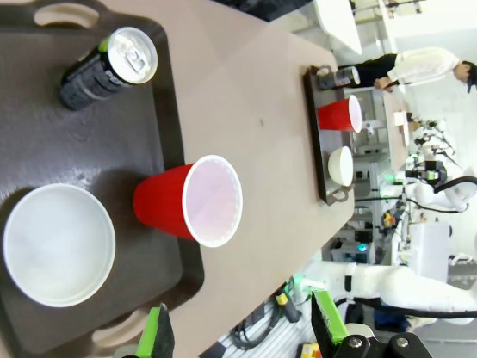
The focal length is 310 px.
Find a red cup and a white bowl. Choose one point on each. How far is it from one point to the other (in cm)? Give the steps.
Red cup: pixel (341, 115), depth ≈ 78.6 cm
White bowl: pixel (59, 244), depth ≈ 29.2 cm
Offset across the image ≈ 54.6 cm
Depth offset = 78.6 − 29.2 = 49.4 cm
Total distance = √(offset across the image² + depth offset²) = √(54.6² + 49.4²) = 73.6 cm
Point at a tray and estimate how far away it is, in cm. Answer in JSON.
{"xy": [17, 141], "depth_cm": 26.1}
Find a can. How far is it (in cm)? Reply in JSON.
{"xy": [122, 62], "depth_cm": 24.6}
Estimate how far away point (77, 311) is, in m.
0.306
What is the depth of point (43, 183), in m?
0.284
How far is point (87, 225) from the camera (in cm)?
29.7
